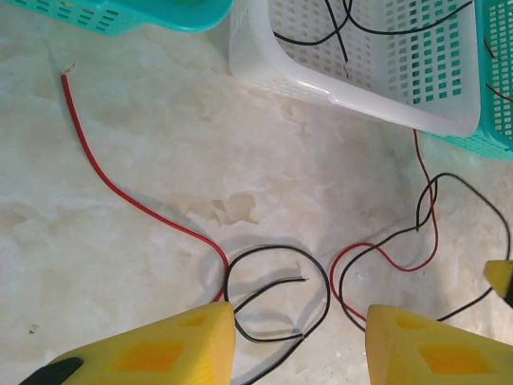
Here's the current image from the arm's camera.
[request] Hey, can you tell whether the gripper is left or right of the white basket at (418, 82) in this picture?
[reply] Left.
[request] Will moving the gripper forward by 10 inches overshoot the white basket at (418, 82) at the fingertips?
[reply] No.
